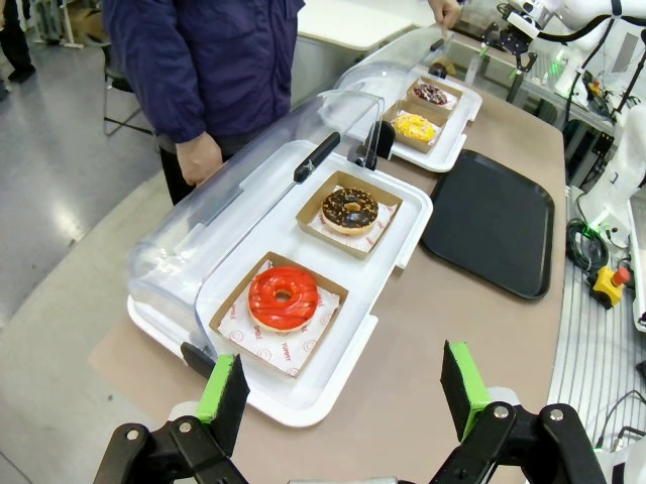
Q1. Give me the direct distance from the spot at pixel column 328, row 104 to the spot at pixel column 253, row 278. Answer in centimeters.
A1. About 34.4 cm

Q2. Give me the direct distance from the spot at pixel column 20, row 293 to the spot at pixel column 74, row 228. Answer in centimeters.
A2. About 42.4 cm

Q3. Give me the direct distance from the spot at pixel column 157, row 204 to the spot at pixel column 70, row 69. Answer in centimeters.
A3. About 245.6 cm

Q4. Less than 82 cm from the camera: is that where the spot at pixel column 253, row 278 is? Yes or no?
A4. Yes

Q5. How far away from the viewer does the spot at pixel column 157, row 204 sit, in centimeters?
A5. About 161.5 cm

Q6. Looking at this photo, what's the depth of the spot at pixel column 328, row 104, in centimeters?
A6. About 61.5 cm

